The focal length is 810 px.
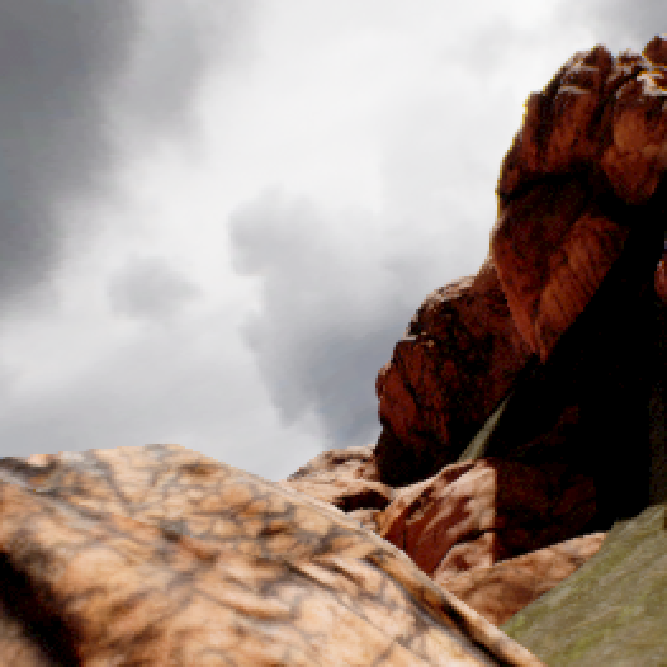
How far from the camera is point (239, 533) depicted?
28.6 ft

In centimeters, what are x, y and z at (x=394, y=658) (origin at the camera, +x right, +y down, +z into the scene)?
(50, 263, 621)

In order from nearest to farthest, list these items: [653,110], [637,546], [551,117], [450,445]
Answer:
[637,546] → [653,110] → [551,117] → [450,445]

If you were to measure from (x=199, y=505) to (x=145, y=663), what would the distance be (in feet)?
12.8

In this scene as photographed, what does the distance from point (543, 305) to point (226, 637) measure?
30640 millimetres

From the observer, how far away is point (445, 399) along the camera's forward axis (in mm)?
52228

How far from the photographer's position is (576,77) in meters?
33.6

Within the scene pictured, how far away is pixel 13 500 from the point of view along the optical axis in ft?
20.5

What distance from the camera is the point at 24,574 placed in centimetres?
571

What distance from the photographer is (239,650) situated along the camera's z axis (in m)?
5.59

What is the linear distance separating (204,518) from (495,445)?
2930 centimetres

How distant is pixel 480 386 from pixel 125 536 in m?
46.4

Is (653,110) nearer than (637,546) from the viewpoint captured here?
No

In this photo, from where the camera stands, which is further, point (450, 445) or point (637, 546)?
point (450, 445)

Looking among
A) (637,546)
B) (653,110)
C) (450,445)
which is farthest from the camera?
(450,445)

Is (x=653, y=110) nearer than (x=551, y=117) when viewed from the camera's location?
Yes

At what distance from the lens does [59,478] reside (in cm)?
944

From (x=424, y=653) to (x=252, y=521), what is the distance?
275cm

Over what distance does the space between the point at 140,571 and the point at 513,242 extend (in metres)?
31.6

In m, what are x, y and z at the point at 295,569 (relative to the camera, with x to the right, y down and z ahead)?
(-0.33, 2.11, 6.95)

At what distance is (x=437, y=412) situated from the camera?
53.1m

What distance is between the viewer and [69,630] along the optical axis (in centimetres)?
541

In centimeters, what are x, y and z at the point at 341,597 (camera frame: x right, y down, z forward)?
(8, 237, 695)
